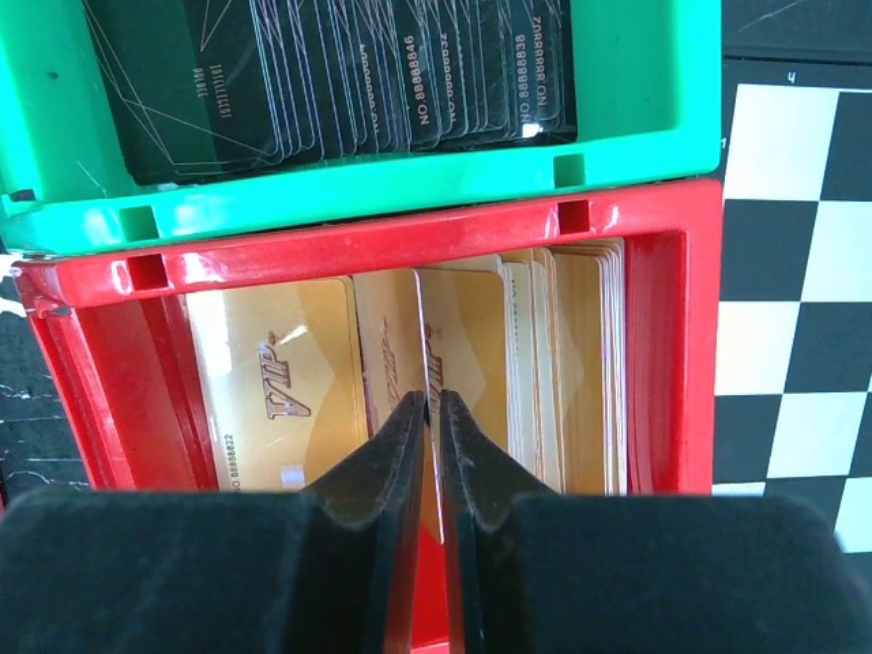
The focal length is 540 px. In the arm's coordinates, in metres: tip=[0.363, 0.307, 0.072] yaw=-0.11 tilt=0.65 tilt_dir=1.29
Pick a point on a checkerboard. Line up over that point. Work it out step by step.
Checkerboard: at (795, 330)
Where the gripper would land: (423, 379)
Error right in the picture ~ 0.138 m
Error up in the picture ~ 0.011 m
Picture right, in the arm's axes = (cos(yaw), sin(yaw)) = (cos(-0.11), sin(-0.11)) = (0.994, -0.110)
Picture up, in the arm's axes = (-sin(yaw), cos(yaw)) = (0.110, 0.994)
Move = error right * picture right + error up * picture up = 0.138 * (0.994, -0.110) + 0.011 * (0.110, 0.994) = (0.138, -0.004) m
Target = tip + move = (0.363, 0.307) + (0.138, -0.004) = (0.501, 0.303) m
Distance to move = sqrt(0.138**2 + (-0.004)**2) = 0.138 m
Already lined up (within 0.02 m)? 0.138 >= 0.02, so no
